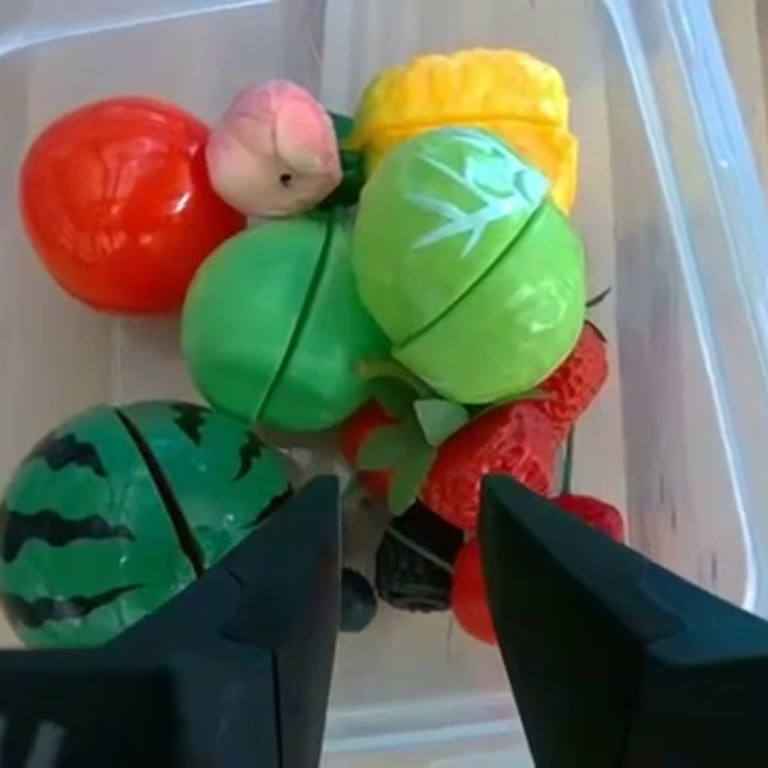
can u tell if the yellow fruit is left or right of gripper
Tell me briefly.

For the yellow fruit, it's right.

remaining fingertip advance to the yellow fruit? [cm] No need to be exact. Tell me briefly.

Estimated 8 cm.

